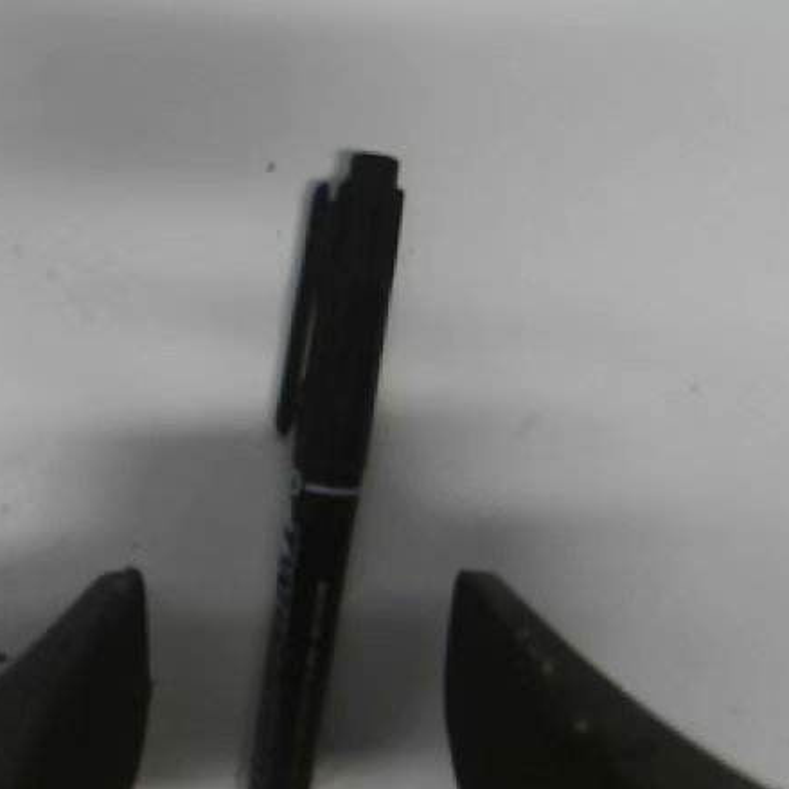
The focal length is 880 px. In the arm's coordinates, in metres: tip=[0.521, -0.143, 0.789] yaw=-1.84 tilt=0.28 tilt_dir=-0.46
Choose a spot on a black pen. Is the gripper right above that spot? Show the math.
Black pen: at (331, 487)
Where the gripper would land: (291, 624)
Error right in the picture ≈ 0.006 m
Error up in the picture ≈ 0.021 m
Picture right, in the arm's axes = (cos(yaw), sin(yaw)) = (cos(-1.84), sin(-1.84)) = (-0.266, -0.964)
Picture up, in the arm's axes = (-sin(yaw), cos(yaw)) = (0.964, -0.266)
Move = error right × picture right + error up × picture up = 0.006 × (-0.266, -0.964) + 0.021 × (0.964, -0.266) = (0.019, -0.011) m
New position = tip + move = (0.521, -0.143) + (0.019, -0.011) = (0.540, -0.154) m
Length of the move = √(0.019² + (-0.011)²) = 0.022 m
Lined up (within 0.02 m)? 0.022 ≥ 0.02, so no
